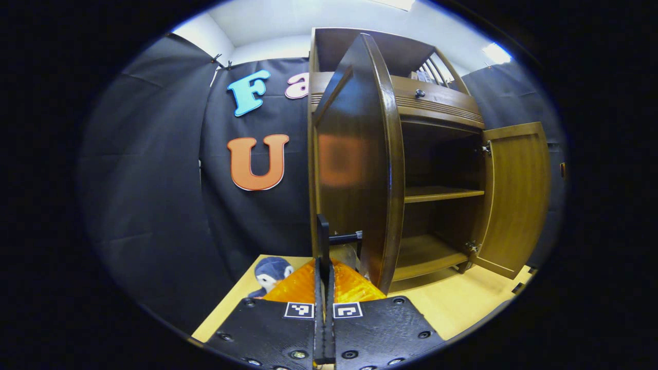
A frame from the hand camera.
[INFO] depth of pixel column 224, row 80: 62 cm
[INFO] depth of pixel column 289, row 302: 6 cm
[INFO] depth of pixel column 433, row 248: 51 cm
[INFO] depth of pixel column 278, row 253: 76 cm
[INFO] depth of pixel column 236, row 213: 70 cm
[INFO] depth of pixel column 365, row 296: 7 cm
